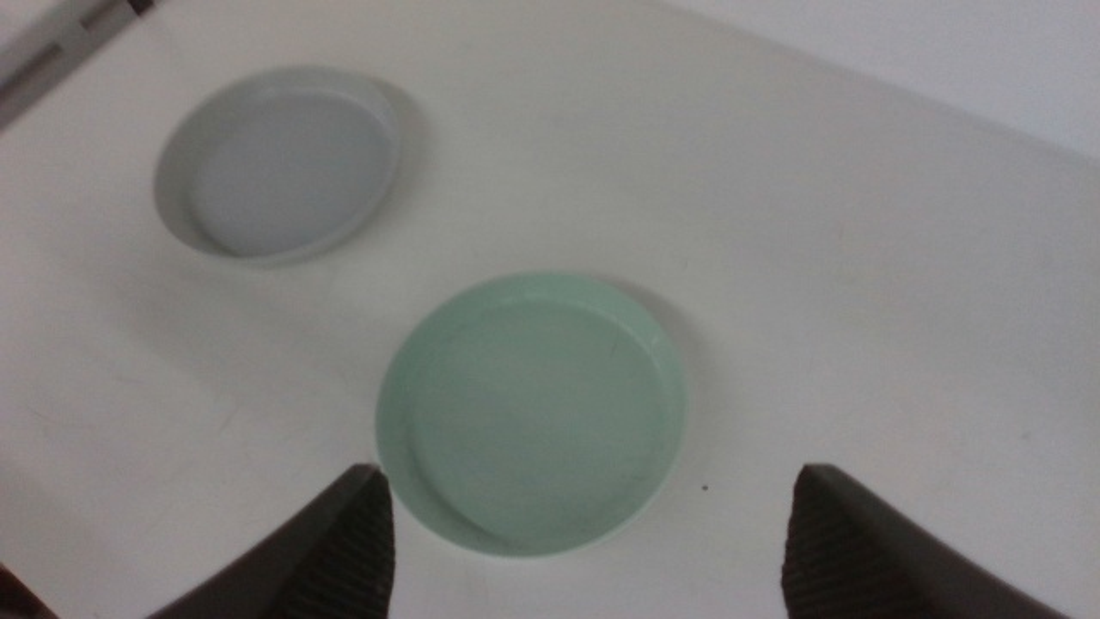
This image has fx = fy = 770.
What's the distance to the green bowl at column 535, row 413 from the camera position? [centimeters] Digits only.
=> 46.8
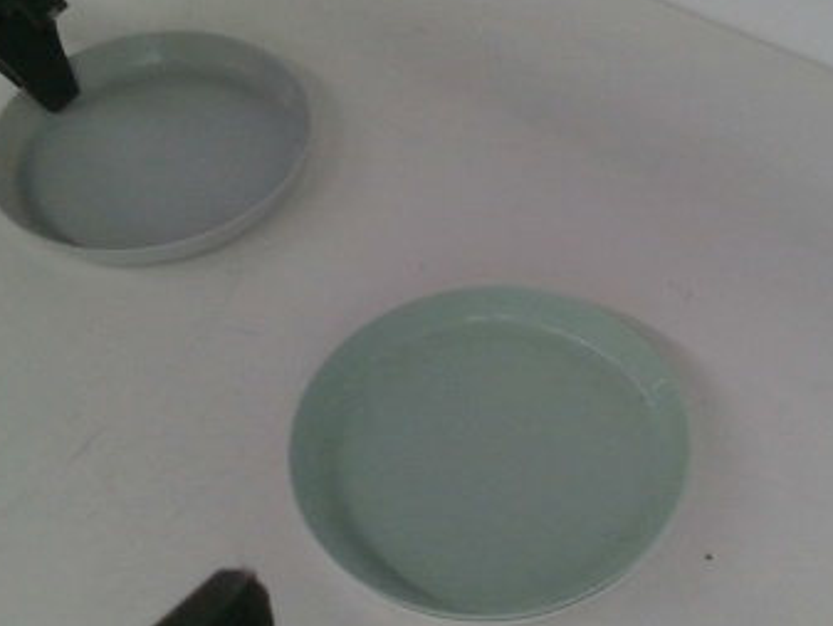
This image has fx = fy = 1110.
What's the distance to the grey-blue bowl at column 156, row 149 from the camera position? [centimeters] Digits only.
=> 66.7
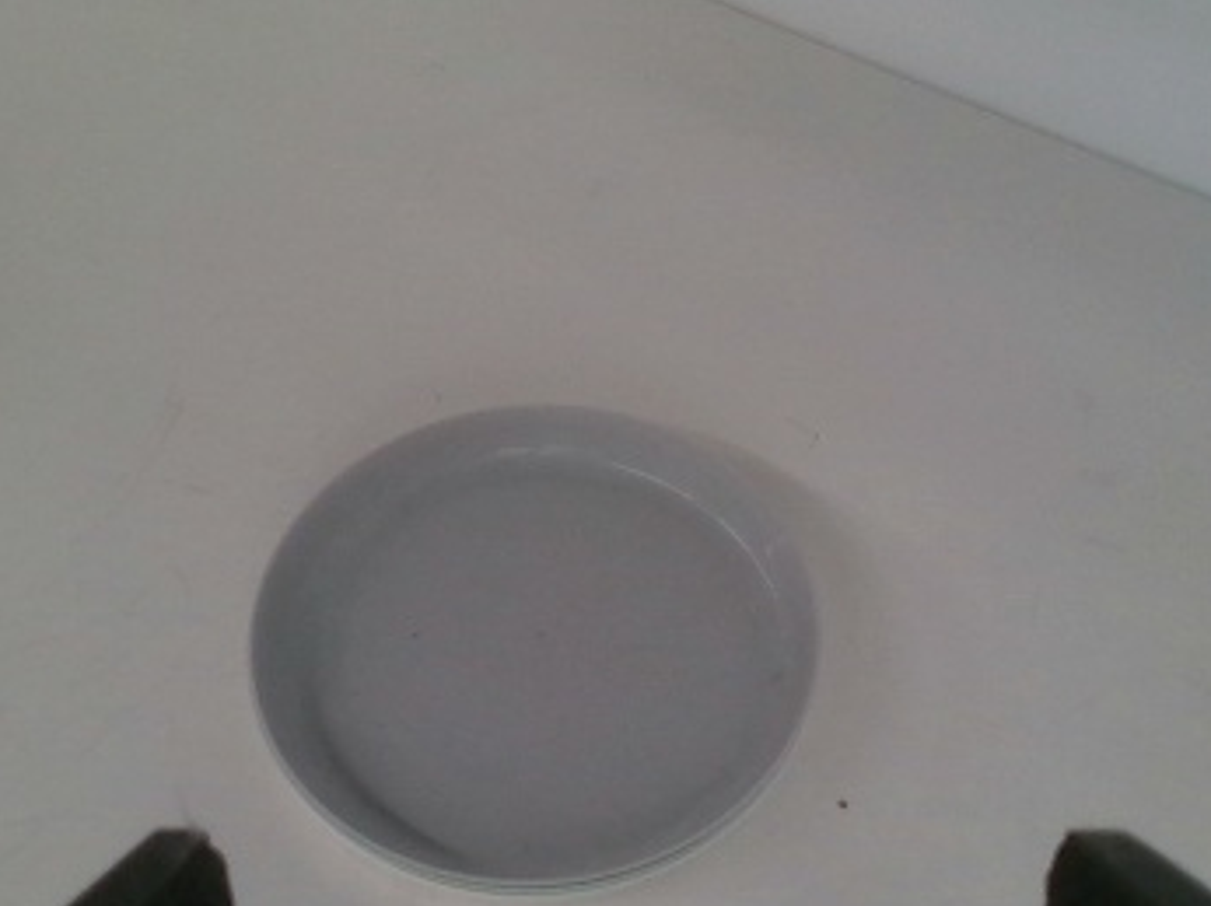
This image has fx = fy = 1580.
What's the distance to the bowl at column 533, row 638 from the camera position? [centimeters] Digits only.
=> 53.1
